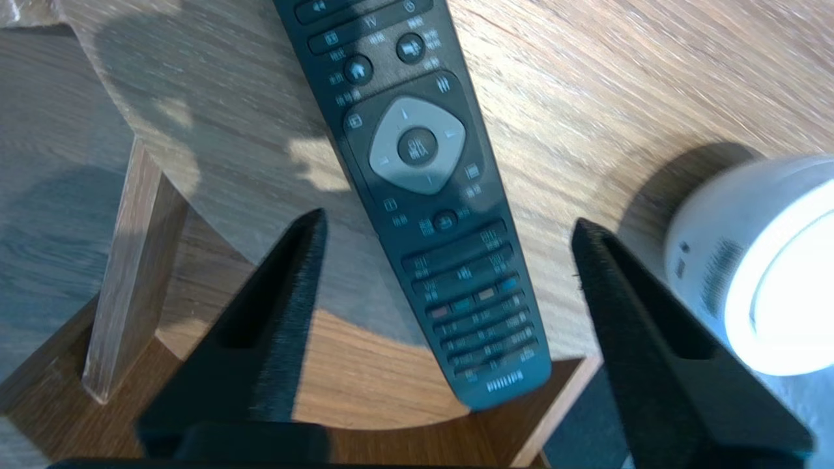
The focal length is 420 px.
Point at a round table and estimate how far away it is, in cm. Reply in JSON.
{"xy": [586, 79], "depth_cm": 16.3}
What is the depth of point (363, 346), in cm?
30.1
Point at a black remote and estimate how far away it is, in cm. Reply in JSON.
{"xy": [417, 196], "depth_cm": 14.6}
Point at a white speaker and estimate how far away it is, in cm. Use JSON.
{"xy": [749, 260], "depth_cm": 13.0}
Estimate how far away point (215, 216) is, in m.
0.161
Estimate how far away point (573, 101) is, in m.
0.165
